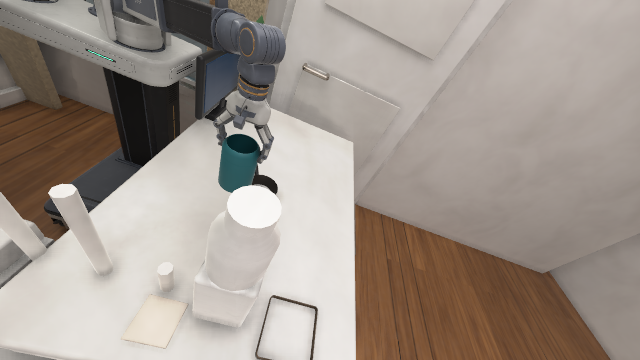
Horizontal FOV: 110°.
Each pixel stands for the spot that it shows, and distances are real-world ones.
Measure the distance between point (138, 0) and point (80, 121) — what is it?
5.802 ft

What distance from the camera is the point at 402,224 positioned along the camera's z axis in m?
2.31

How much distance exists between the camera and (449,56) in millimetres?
1245

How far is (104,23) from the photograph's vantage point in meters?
0.66

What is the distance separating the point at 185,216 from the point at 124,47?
0.56 meters

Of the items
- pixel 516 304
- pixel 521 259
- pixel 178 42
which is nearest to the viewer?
pixel 178 42

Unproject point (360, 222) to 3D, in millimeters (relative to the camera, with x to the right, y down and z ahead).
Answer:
(378, 397, 2098)

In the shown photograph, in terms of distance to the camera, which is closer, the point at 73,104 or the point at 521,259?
the point at 73,104

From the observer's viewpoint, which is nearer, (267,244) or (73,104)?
(267,244)

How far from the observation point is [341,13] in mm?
1173

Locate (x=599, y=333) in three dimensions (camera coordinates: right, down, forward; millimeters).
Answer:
(2769, 1521, 2225)

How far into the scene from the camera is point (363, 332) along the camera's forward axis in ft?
4.68

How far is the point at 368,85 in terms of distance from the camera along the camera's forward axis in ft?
4.56

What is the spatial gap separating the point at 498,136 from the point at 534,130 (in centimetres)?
21.9

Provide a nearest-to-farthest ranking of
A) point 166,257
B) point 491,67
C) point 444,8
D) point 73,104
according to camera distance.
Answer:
point 166,257 → point 444,8 → point 491,67 → point 73,104

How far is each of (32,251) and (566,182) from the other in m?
2.95

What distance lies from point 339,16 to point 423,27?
0.44m

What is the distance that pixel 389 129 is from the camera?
5.130 ft

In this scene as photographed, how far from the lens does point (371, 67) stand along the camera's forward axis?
132.3 centimetres

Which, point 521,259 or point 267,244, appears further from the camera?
point 521,259

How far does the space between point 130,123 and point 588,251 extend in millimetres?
4072

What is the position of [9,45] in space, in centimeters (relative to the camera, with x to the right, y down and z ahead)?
(-194.2, -84.1, 140.5)

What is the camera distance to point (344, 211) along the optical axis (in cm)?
97.1
